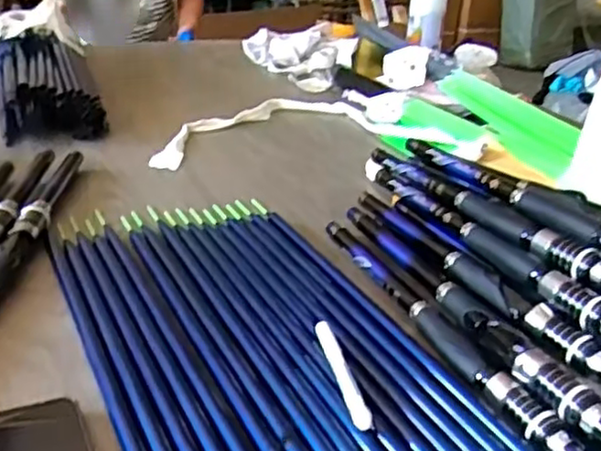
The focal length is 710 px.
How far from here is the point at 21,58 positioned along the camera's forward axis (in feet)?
3.704

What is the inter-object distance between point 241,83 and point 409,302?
79.5 centimetres

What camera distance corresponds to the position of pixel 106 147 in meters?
0.981

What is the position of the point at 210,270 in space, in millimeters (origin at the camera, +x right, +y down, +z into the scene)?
(-85, 43, 683)

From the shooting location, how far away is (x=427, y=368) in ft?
1.836

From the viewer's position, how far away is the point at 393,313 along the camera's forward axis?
63.6cm

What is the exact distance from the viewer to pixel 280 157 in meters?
1.000

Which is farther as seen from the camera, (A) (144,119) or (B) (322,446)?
(A) (144,119)

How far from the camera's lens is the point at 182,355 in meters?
0.560

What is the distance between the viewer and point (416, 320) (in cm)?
61.4

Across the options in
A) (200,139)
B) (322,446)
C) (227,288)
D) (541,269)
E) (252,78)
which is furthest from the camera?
(252,78)

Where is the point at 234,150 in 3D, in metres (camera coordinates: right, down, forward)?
(-0.093, -0.106, 1.009)

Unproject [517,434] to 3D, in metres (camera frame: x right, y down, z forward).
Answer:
(0.151, 0.145, 0.495)

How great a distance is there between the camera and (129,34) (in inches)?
79.86

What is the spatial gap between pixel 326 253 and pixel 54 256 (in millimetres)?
266

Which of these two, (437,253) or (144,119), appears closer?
(437,253)

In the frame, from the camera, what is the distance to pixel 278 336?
0.586 metres

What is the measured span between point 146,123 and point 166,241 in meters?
0.381

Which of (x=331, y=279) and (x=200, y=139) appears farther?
(x=200, y=139)

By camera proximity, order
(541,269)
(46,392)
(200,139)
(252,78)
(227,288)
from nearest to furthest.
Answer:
(46,392) → (541,269) → (227,288) → (200,139) → (252,78)

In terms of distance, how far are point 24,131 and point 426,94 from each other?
643mm

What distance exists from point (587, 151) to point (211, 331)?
1.675 feet

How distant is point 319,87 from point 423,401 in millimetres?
919
